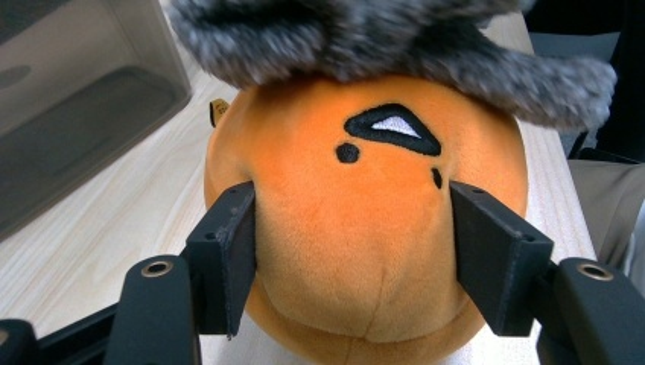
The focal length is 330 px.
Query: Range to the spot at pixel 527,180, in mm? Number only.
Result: 101
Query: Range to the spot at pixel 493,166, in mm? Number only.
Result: 92
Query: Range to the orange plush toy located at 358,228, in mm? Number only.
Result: 79
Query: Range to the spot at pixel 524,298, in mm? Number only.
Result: 71
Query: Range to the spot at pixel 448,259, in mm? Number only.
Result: 85
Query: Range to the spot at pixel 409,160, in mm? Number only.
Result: 84
